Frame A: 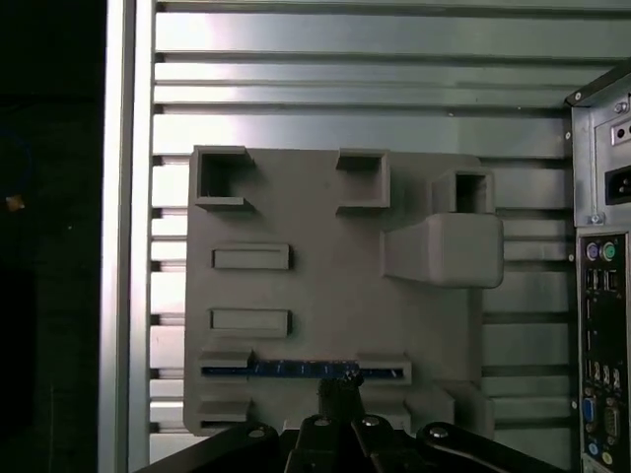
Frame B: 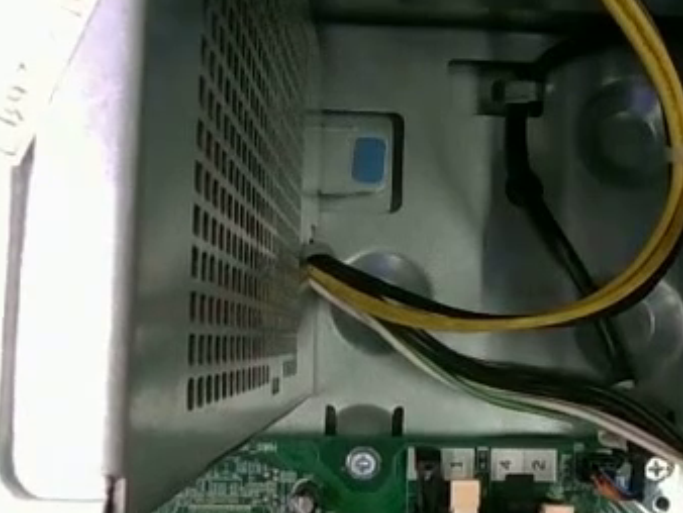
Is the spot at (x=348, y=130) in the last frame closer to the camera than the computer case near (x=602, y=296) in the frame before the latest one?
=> Yes.
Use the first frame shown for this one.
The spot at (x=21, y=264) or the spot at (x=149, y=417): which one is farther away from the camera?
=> The spot at (x=21, y=264).
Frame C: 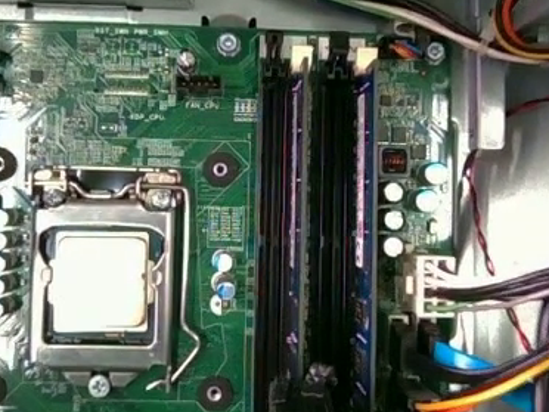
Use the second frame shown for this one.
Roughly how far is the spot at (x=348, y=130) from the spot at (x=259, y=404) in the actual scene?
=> Around 4 inches.
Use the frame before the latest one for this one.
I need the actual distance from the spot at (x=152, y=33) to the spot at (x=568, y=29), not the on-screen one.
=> Around 7 inches.
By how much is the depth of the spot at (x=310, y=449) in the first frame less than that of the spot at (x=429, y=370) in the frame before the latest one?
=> 4 inches.
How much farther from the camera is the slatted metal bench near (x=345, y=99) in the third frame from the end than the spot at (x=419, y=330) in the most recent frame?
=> 4 inches.
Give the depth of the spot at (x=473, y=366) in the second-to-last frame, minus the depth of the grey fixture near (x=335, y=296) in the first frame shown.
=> -4 inches.
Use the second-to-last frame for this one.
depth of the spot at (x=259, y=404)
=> Around 5 inches.
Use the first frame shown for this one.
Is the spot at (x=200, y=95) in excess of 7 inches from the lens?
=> Yes.
